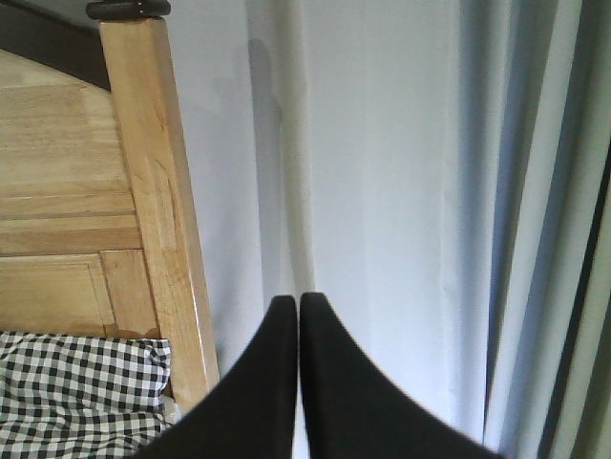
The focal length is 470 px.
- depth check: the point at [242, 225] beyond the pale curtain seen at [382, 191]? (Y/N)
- Y
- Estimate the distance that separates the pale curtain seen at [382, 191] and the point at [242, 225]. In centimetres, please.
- 29.2 centimetres
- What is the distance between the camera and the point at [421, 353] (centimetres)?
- 77.5 centimetres
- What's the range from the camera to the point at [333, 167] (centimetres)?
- 68.9 centimetres
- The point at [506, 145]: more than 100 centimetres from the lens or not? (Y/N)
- N
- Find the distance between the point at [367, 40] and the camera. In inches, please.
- 25.8 inches
